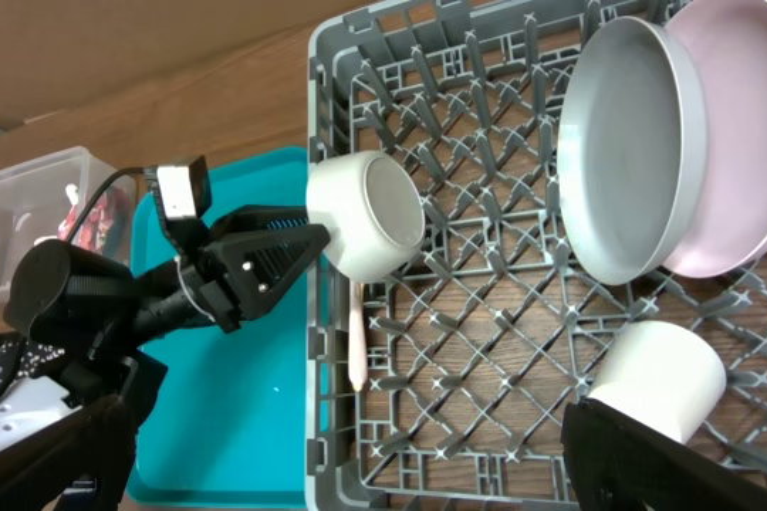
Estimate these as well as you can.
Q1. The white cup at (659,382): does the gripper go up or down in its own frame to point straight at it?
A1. Down.

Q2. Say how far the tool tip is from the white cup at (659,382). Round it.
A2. 28 centimeters.

